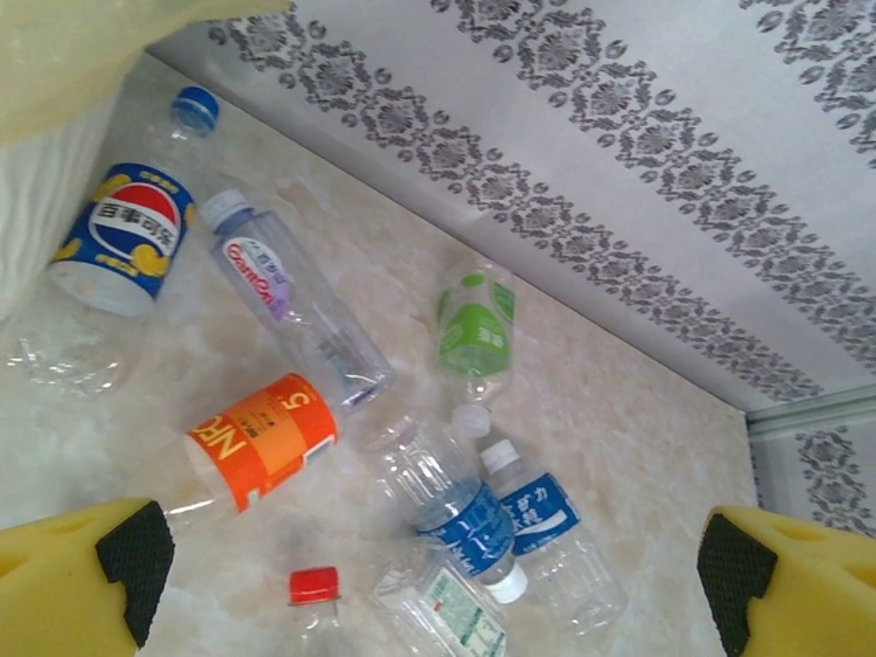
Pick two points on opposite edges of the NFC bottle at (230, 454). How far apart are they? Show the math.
Real size: about 5.8 cm
Edges: (214, 414), (251, 506)
Size in the image = sqrt((251 - 214)^2 + (506 - 414)^2) = 99 px
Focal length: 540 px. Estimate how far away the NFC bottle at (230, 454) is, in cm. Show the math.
Depth = focal length * real size / size in the image = 540 * 5.8 / 99 = 31.6 cm
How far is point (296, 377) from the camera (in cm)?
35.0
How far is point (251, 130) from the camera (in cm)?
45.9
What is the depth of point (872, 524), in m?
0.705
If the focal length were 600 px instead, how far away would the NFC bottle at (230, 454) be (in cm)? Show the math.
Depth = focal length * real size / size in the image = 600 * 5.8 / 99 = 35.2 cm
